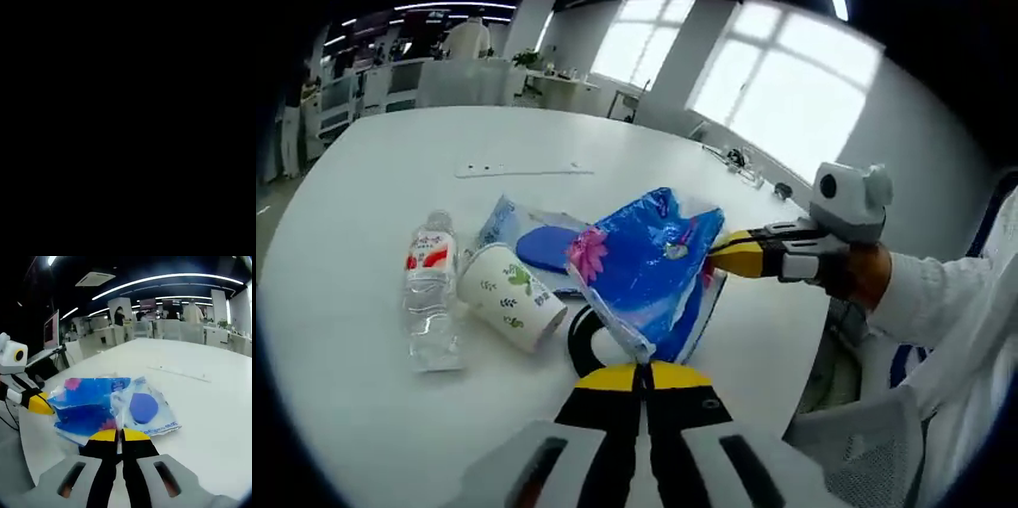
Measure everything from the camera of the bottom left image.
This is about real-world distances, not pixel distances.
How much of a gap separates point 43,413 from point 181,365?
0.536m

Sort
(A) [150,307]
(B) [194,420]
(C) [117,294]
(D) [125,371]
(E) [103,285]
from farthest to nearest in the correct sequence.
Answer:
1. (C) [117,294]
2. (E) [103,285]
3. (A) [150,307]
4. (D) [125,371]
5. (B) [194,420]

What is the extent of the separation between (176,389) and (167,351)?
389 mm

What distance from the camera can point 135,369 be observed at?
0.492 metres

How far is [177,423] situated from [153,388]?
136mm

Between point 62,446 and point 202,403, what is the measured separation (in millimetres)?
385

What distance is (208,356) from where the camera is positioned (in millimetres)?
528

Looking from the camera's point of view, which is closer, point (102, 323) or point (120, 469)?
point (120, 469)

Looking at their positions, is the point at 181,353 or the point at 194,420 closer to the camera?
the point at 194,420

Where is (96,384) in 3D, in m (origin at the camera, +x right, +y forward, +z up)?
(-0.047, 0.172, -0.005)

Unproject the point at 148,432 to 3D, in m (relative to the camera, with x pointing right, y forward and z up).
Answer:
(0.046, 0.200, -0.099)

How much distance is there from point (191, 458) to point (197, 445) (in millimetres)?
32

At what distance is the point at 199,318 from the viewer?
1.765 metres

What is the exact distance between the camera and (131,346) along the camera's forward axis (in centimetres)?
88.1

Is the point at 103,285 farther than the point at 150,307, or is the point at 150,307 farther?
the point at 103,285

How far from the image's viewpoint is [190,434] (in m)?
0.194

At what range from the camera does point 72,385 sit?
0.178 metres

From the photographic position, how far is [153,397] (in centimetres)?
30.0

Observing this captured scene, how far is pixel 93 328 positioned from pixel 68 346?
3.546m

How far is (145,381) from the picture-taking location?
35.9 centimetres

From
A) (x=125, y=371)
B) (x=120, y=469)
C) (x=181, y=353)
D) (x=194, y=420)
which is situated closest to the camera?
(x=120, y=469)

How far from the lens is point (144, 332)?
9.254 feet

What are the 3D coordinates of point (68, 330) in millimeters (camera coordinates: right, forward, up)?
(-2592, 4245, 2373)
